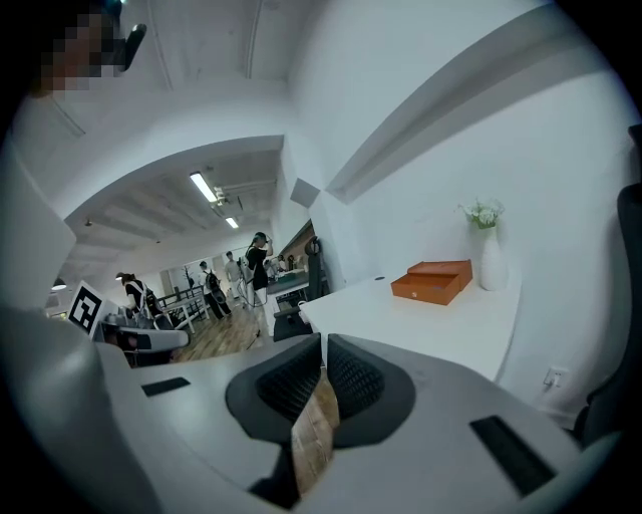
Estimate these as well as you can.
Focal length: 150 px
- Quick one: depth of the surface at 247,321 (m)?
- 3.19 m
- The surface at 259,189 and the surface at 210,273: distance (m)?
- 2.76 m
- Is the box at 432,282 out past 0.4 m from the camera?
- Yep
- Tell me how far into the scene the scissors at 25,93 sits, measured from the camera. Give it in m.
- I'd need a view that shows the scissors, and this one doesn't.
